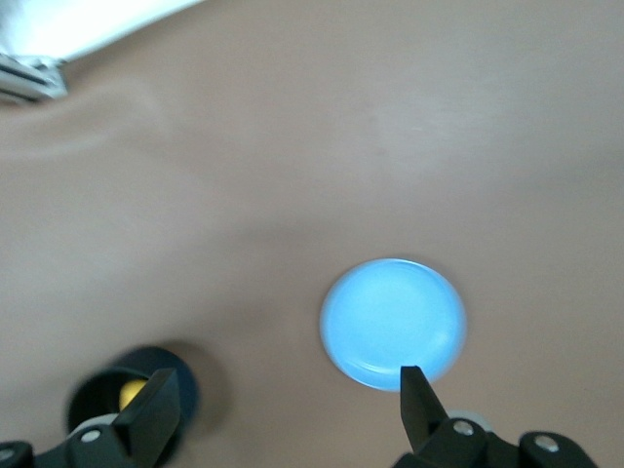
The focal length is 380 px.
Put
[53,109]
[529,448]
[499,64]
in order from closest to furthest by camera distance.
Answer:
[529,448], [499,64], [53,109]

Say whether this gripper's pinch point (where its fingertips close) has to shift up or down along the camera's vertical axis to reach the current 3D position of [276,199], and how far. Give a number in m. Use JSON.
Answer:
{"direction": "up", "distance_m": 0.113}

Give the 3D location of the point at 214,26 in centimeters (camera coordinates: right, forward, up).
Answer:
(-14.0, 52.6, 29.3)

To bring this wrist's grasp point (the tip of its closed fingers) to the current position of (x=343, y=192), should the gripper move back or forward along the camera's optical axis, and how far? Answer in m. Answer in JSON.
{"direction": "forward", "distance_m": 0.385}

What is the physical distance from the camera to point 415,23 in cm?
51.0

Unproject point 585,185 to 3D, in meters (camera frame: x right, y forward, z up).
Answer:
(0.382, 0.526, 0.070)

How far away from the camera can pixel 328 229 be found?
55.7 centimetres

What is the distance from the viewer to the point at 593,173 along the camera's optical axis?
523 millimetres

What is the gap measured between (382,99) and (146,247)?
0.414m

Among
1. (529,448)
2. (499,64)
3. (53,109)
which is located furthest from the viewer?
(53,109)

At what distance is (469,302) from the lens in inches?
22.03

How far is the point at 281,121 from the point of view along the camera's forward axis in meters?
0.540

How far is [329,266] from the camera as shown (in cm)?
56.5

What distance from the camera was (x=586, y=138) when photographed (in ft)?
1.698

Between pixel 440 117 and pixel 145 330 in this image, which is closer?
pixel 440 117

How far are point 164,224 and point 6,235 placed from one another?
0.258 metres

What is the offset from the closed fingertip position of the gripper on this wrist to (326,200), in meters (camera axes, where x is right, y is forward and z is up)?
(0.028, 0.388, 0.111)

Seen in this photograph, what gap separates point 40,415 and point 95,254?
0.303 m

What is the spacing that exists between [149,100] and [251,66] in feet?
0.515

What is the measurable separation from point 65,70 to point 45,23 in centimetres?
6.3

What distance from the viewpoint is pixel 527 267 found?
547mm

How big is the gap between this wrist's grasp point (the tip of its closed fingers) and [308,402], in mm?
480

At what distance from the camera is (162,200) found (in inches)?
22.31

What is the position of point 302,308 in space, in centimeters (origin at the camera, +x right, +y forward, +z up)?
(-1.8, 57.7, -11.1)

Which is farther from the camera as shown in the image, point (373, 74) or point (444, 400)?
point (444, 400)

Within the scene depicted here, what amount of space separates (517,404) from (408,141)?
43.4cm

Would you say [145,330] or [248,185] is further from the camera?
[145,330]
